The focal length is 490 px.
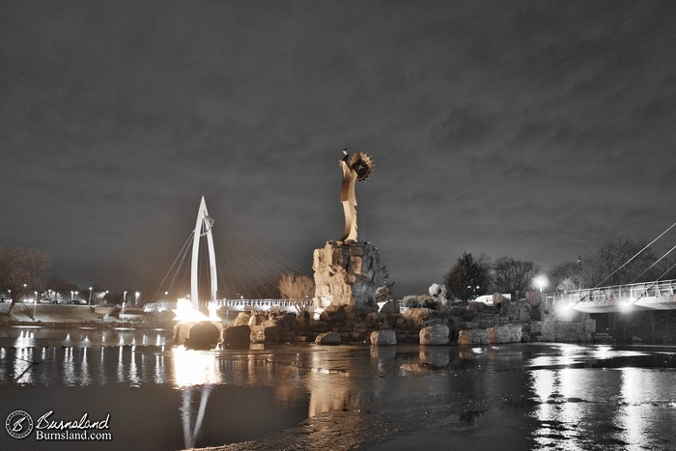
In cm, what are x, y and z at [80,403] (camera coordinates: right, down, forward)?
(-534, 368, 1012)

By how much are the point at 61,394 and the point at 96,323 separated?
64009mm

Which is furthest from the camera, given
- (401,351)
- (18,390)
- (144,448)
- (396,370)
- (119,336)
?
(119,336)

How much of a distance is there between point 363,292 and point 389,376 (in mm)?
34164

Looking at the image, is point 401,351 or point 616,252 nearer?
point 401,351

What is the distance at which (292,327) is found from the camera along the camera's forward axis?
4025 cm

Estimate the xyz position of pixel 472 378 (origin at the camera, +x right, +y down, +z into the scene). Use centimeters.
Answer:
(420, 476, 1522)

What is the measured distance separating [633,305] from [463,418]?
40106mm

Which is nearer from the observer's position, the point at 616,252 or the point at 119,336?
the point at 119,336

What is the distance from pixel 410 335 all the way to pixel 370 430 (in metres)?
32.1

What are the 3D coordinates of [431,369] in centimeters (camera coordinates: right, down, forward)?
(339, 523, 1773)

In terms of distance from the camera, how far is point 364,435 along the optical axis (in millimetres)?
7832

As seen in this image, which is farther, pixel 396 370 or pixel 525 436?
pixel 396 370

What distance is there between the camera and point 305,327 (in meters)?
41.5

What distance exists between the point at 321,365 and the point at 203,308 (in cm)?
5763

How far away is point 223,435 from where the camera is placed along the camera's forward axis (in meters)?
7.76

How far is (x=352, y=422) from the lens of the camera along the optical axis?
28.5 ft

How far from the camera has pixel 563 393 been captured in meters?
12.2

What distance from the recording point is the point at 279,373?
53.3 feet

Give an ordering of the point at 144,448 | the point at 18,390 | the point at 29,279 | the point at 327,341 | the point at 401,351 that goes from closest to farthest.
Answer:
the point at 144,448, the point at 18,390, the point at 401,351, the point at 327,341, the point at 29,279

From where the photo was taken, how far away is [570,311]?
161 feet

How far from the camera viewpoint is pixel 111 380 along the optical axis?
13.9m

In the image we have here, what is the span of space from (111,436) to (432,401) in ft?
21.6
